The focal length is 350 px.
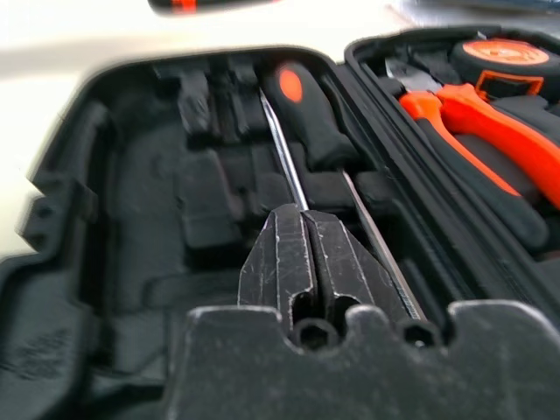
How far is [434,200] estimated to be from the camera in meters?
0.121

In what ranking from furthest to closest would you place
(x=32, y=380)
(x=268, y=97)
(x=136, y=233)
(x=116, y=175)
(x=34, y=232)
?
(x=268, y=97)
(x=116, y=175)
(x=136, y=233)
(x=34, y=232)
(x=32, y=380)

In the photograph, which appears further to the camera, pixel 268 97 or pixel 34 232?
pixel 268 97

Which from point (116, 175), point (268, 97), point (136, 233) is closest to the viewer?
point (136, 233)

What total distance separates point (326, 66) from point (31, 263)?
0.560 feet

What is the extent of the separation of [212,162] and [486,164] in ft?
0.379

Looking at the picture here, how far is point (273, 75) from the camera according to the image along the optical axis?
0.198 metres

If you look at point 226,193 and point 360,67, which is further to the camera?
point 360,67

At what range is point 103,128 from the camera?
16.9 centimetres

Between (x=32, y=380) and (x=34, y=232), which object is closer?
(x=32, y=380)

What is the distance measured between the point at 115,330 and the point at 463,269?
0.107 m

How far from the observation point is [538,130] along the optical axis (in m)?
0.148

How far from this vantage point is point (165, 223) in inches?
5.57

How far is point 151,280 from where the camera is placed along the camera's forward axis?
12.2 cm

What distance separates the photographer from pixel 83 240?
0.118m

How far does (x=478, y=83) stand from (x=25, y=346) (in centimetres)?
22.7

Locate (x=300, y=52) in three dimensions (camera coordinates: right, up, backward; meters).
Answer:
(0.014, 0.093, -0.207)

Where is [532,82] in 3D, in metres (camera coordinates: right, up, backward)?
(0.133, 0.065, -0.179)

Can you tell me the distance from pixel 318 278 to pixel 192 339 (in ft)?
0.091

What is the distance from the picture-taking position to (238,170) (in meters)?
0.147

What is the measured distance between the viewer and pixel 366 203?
0.131 metres

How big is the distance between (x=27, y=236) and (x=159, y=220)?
4.6 centimetres

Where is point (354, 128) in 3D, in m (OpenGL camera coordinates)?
(0.036, 0.036, -0.159)
